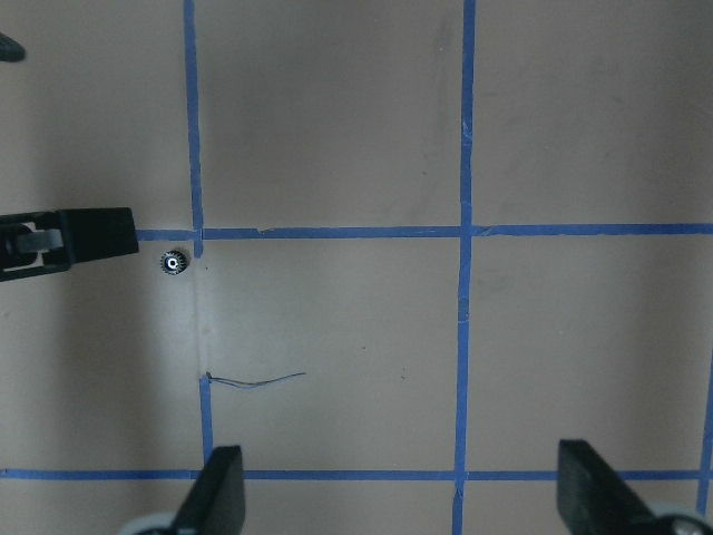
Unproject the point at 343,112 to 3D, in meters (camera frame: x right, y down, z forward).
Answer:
(-0.013, -0.138, 0.460)

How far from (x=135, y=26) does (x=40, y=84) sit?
101mm

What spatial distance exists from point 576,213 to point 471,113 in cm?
13.1

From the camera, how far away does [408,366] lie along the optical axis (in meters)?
0.494

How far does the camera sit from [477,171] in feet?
1.526

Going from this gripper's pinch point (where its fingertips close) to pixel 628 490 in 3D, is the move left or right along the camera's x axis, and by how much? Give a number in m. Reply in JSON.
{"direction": "right", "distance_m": 0.049}

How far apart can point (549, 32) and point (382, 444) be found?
0.406m

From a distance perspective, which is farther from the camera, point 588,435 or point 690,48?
point 588,435

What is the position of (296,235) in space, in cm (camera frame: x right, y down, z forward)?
(-5.7, -2.9, 47.7)

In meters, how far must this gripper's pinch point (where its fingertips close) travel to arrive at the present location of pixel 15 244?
0.240

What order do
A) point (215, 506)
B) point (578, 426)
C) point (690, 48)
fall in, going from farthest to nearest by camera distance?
point (578, 426), point (690, 48), point (215, 506)

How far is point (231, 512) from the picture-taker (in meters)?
0.132

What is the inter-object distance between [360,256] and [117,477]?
0.330 m

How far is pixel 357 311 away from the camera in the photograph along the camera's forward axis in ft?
1.599

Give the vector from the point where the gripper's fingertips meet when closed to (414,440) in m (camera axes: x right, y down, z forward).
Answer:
(0.043, 0.111, 0.346)

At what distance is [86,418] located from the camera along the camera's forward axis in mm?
509

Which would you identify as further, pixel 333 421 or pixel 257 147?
pixel 333 421

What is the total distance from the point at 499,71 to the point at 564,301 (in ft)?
0.707

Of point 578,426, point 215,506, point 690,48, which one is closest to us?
point 215,506

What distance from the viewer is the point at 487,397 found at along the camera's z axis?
19.59 inches

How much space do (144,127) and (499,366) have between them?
39.4cm

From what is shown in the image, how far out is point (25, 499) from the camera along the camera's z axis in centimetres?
52.4

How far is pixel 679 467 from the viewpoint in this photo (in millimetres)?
504

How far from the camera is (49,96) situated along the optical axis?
18.21 inches

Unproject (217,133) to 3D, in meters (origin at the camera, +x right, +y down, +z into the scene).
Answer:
(-0.126, -0.120, 0.464)

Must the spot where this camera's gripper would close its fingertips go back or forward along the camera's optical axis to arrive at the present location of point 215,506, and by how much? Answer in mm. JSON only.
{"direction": "back", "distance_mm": 42}
